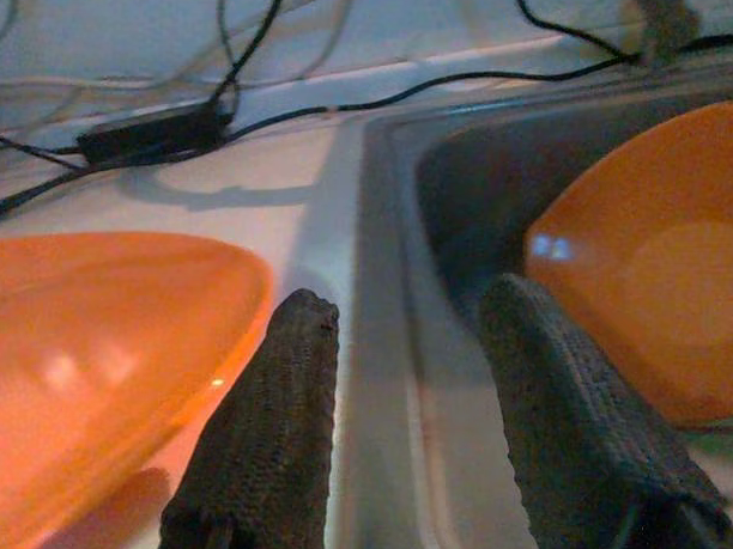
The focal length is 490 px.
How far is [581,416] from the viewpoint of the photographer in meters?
0.061

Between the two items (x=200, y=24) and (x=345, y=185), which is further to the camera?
(x=200, y=24)

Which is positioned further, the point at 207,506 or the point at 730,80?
the point at 730,80

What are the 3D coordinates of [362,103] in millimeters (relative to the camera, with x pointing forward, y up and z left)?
(473, 168, 4)

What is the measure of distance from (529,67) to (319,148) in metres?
0.227

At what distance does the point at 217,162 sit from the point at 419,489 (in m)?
0.352

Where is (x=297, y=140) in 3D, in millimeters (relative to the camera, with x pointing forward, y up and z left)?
(420, 117, 60)

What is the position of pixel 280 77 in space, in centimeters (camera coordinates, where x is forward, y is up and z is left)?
(47.2, 19.5, 8.4)

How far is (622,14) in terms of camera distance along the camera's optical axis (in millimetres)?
444

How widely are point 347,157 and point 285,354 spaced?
0.307m

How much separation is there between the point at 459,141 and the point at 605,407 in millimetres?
352

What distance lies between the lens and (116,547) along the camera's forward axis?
115 mm

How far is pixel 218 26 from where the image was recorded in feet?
1.425

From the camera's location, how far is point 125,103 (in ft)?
1.536

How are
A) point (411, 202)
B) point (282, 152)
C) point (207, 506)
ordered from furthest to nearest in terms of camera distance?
point (282, 152), point (411, 202), point (207, 506)

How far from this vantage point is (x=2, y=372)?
175mm

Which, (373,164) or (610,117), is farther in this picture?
(610,117)

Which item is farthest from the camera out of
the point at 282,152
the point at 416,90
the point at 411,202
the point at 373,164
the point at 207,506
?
the point at 416,90

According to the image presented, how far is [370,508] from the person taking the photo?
114mm

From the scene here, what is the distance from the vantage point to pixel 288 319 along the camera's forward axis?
0.085m

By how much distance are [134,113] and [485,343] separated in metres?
0.483

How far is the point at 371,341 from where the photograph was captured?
17.0 cm

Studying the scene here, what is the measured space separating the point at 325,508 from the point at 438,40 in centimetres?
47.3
